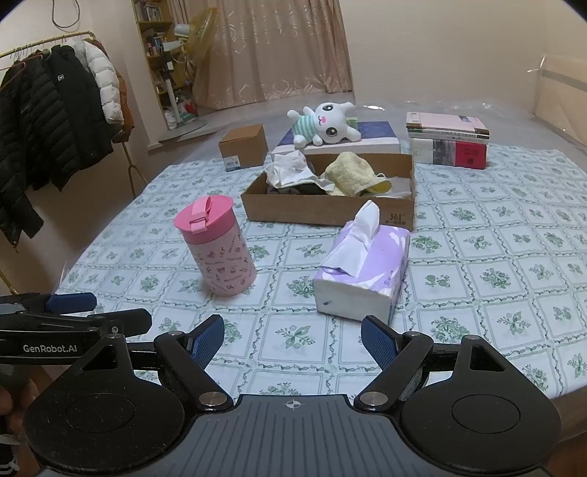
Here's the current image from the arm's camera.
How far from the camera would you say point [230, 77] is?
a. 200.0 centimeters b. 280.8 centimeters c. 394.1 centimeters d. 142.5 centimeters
a.
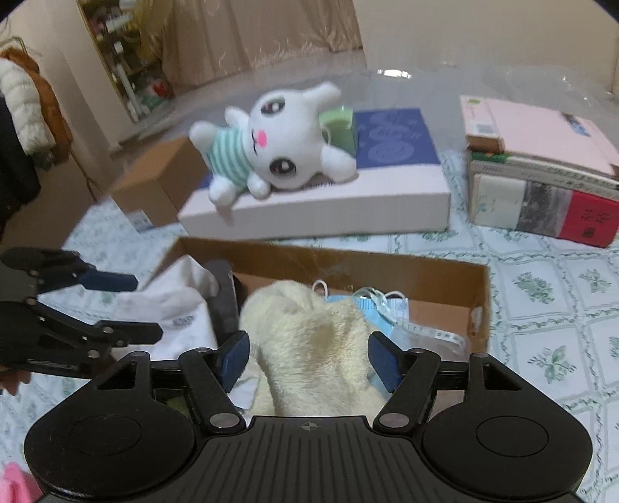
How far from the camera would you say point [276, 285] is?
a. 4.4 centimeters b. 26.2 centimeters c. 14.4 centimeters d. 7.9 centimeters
b.
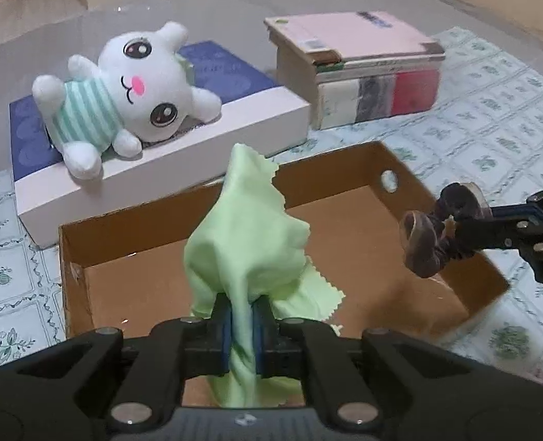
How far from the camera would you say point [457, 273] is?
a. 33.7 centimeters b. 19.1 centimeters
a.
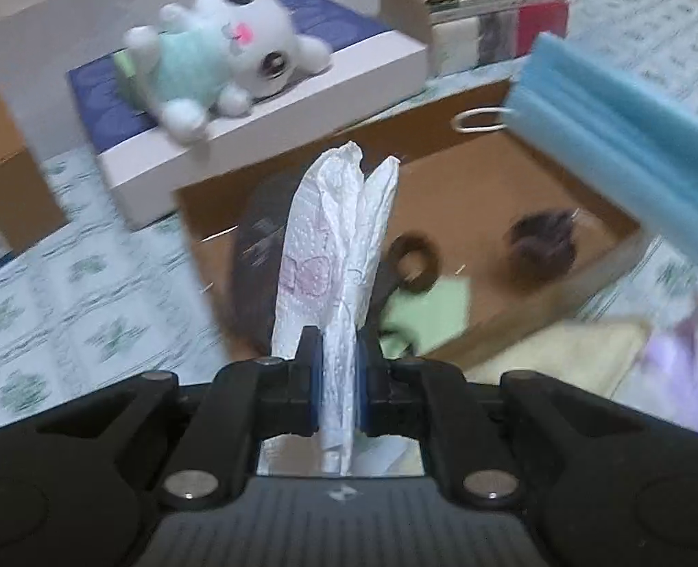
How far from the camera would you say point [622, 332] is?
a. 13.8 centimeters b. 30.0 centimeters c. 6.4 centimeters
b.
